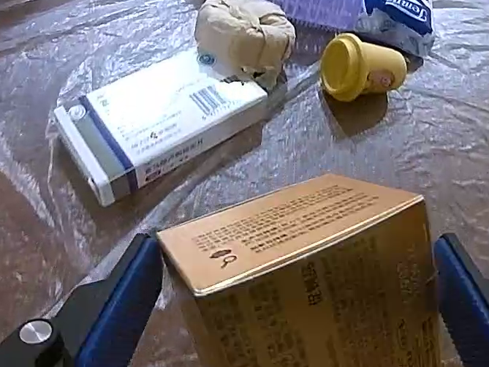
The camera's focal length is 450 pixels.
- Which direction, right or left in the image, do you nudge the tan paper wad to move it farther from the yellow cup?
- Left
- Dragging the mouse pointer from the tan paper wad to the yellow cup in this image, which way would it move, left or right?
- Right
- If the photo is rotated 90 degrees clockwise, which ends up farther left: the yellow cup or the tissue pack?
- The yellow cup
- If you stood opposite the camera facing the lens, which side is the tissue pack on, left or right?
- Left
